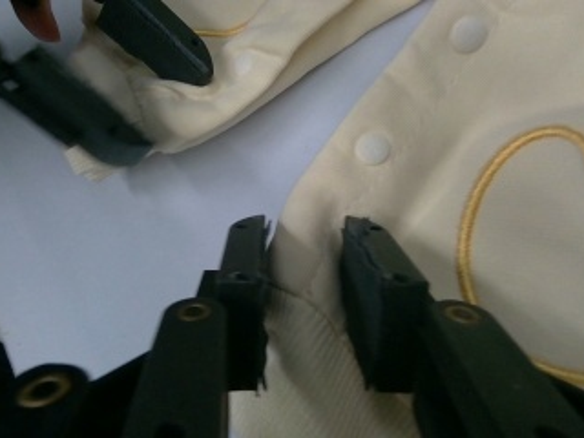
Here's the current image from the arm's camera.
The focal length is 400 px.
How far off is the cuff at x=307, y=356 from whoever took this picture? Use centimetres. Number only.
8.6
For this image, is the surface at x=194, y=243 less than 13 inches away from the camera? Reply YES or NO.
YES.
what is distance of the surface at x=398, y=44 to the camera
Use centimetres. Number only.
14.1
